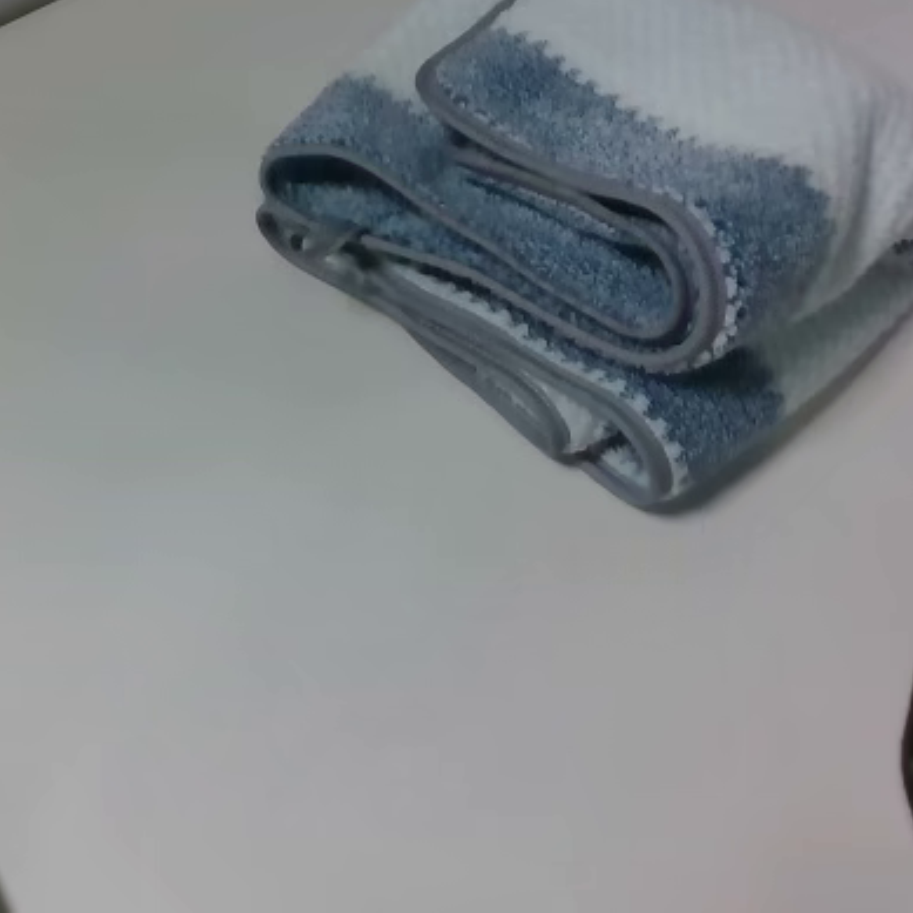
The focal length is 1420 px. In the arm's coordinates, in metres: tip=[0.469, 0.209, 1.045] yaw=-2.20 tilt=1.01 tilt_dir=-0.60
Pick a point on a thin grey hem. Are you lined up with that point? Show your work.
Thin grey hem: at (707, 285)
Where the gripper would land if it went straight down: below the picture
Error right in the picture ≈ 0.115 m
Error up in the picture ≈ 0.205 m
Picture right, in the arm's axes = (cos(yaw), sin(yaw)) = (cos(-2.20), sin(-2.20)) = (-0.589, -0.808)
Picture up, in the arm's axes = (-sin(yaw), cos(yaw)) = (0.808, -0.589)
Move = error right × picture right + error up × picture up = 0.115 × (-0.589, -0.808) + 0.205 × (0.808, -0.589) = (0.098, -0.214) m
Target = tip + move = (0.469, 0.209) + (0.098, -0.214) = (0.567, -0.005) m
Length of the move = √(0.098² + (-0.214)²) = 0.235 m
Lined up (within 0.02 m)? 0.235 ≥ 0.02, so no
